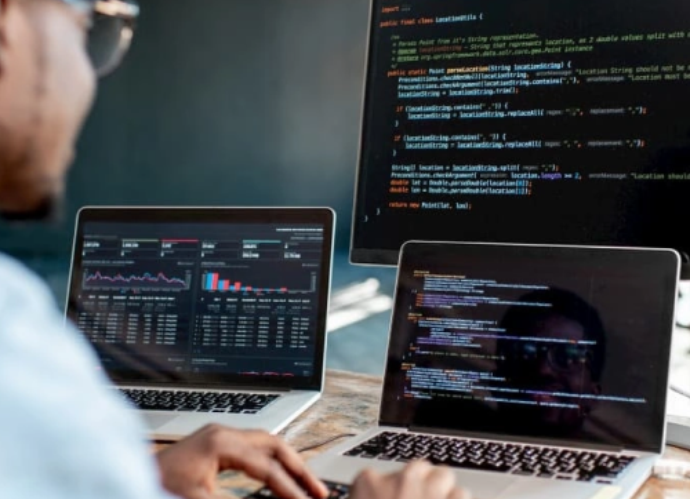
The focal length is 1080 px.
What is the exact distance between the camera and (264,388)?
152 centimetres

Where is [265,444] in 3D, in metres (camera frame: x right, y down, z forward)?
(-0.08, 0.20, 1.09)

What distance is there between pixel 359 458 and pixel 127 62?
7682 mm

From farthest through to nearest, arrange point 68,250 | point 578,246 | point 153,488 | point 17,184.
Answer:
point 68,250 > point 578,246 > point 17,184 > point 153,488

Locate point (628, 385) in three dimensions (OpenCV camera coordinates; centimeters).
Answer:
(31, 15, 118)

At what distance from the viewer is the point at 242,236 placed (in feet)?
5.11

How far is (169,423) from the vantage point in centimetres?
137

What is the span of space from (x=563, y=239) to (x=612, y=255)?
0.13m

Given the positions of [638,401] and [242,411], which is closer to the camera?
[638,401]

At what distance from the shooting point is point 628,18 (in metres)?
1.32

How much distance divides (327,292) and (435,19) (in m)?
0.40

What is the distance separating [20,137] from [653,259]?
30.0 inches

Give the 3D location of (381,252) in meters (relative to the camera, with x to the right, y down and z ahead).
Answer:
(0.05, 0.00, 1.47)

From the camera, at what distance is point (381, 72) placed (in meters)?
1.48

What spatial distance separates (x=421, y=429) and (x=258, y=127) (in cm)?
754

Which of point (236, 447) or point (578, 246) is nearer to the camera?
point (236, 447)

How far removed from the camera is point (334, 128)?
8.72 meters

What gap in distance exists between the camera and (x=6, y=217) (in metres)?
0.81

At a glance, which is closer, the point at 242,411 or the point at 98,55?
the point at 98,55

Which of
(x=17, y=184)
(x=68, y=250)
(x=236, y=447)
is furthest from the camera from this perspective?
(x=68, y=250)

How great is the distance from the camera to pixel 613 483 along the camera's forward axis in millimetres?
1063

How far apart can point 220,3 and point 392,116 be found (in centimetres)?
737

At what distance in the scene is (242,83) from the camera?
28.4 ft
